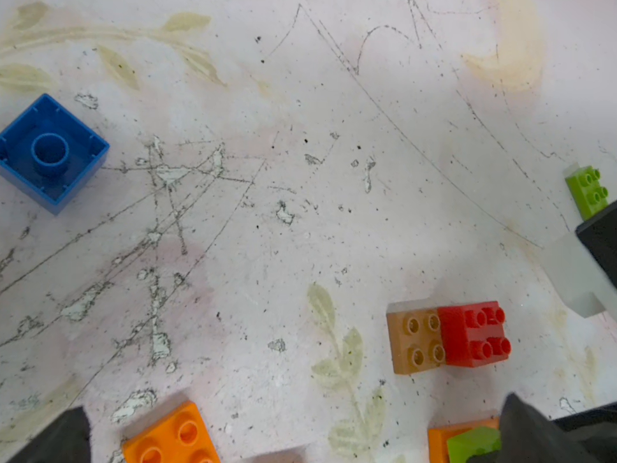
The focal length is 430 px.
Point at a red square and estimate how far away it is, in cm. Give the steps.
Location: (474, 339)
Edges: (442, 340), (503, 329)
Apparent span = √((503 − 442)² + (340 − 329)²) = 62 px
True span ≈ 3.7 cm
Depth = focal length × true span ÷ apparent span = 430 × 3.7 ÷ 62 = 25.7 cm
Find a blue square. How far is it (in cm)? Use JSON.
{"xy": [45, 154], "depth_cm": 17.4}
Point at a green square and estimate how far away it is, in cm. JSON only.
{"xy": [479, 440], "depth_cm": 23.1}
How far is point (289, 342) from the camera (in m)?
0.221
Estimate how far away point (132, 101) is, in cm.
21.3
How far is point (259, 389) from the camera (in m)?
0.208
